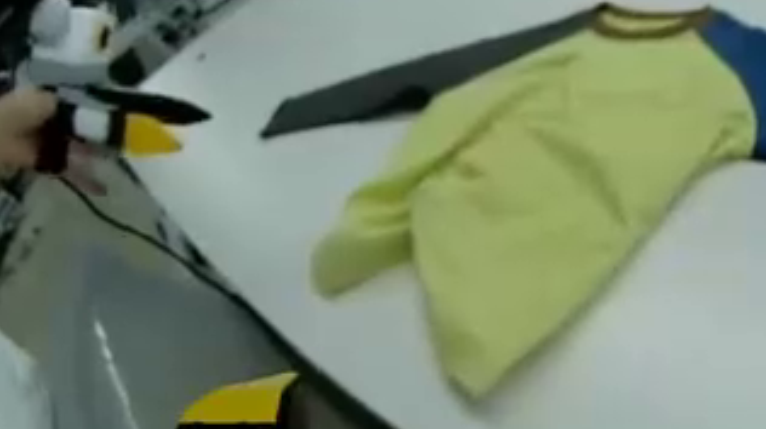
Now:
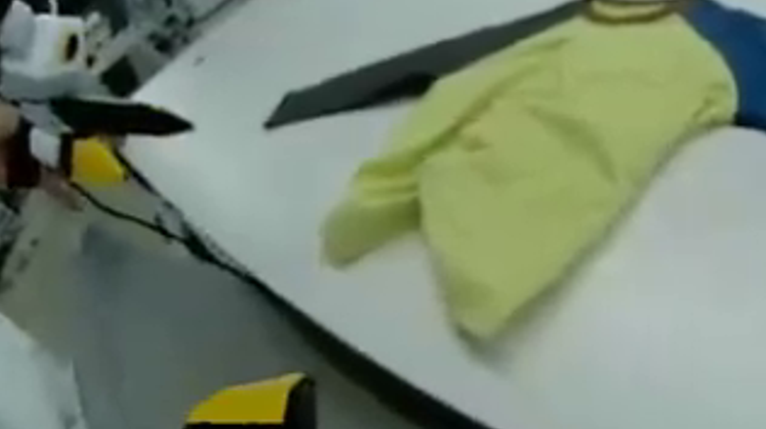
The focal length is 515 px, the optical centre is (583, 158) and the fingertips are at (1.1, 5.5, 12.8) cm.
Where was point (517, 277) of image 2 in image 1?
[513, 329]
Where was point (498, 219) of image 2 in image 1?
[494, 259]
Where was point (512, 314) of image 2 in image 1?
[506, 370]
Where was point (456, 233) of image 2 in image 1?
[449, 272]
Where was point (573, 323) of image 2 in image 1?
[571, 378]
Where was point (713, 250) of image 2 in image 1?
[726, 302]
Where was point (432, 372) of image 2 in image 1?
[421, 422]
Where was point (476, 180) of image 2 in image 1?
[472, 212]
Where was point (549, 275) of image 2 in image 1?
[546, 327]
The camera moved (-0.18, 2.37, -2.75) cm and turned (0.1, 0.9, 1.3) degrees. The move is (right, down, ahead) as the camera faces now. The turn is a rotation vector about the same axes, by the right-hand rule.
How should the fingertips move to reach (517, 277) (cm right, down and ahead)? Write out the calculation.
In image 1: (513, 329)
Lens distortion: too large to triangulate
Depth: about 29.9 cm
Right of the camera: about -3.9 cm
Down from the camera: about 7.1 cm
Offset = (right, down, depth) - fingertips = (-3.9, 7.1, 29.9) - (1.1, 5.5, 12.8) = (-5.0, 1.6, 17.1) cm
Between the fingers? no
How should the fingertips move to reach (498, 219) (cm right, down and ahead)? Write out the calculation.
In image 1: (494, 259)
Lens distortion: small
Without the rotation = (494, 259) rotated by (-0.1, -0.9, -1.3) degrees = (488, 262)
Parallax in y = 262 - 219 = 43 px
Pixels from centre = 262 - 158 = 104 px
Depth = (focal length * move down - pixels from centre * move ahead) / parallax = (515 * 2.37 - 104 * (-2.75)) / 43 = (1220.55 - (-286)) / 43 = 1506.55 / 43 = 35.0 cm
Right of the camera = (x - centre x) * depth / focal length = (498 - 583) * 35.0 / 515 = -5.8 cm
Down from the camera = (y - centre y) * depth / focal length = (219 - 158) * 35.0 / 515 = 4.1 cm
Offset = (right, down, depth) - fingertips = (-5.8, 4.1, 35.0) - (1.1, 5.5, 12.8) = (-6.9, -1.4, 22.2) cm
Between the fingers? no
